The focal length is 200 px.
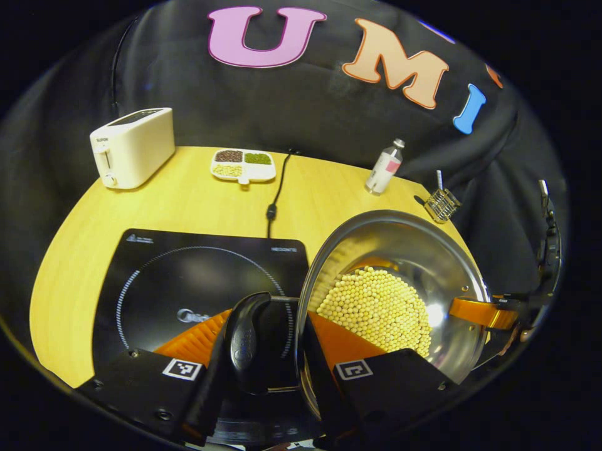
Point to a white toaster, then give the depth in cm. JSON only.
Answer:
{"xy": [132, 147], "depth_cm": 25.9}

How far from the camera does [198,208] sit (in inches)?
13.55

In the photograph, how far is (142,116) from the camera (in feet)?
1.014

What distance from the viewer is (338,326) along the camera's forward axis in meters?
0.110

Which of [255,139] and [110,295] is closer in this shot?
[110,295]

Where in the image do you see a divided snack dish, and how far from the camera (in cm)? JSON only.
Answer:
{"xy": [243, 165], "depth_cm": 45.7}

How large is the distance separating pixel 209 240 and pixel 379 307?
229 mm

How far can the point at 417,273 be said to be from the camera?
0.739 ft

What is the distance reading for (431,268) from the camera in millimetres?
219

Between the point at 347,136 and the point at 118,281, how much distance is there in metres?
0.675

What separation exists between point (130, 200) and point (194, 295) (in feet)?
1.002

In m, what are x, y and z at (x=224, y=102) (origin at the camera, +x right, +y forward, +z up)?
(-0.201, 0.443, 0.406)

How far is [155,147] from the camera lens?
0.338 metres

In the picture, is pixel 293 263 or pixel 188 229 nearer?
pixel 293 263

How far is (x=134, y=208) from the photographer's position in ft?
0.968

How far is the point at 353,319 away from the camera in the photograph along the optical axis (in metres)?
0.174

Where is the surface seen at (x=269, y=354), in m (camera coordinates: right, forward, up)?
(-0.023, 0.145, -0.132)

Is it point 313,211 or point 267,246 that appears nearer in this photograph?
point 267,246

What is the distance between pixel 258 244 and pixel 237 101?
0.481 meters
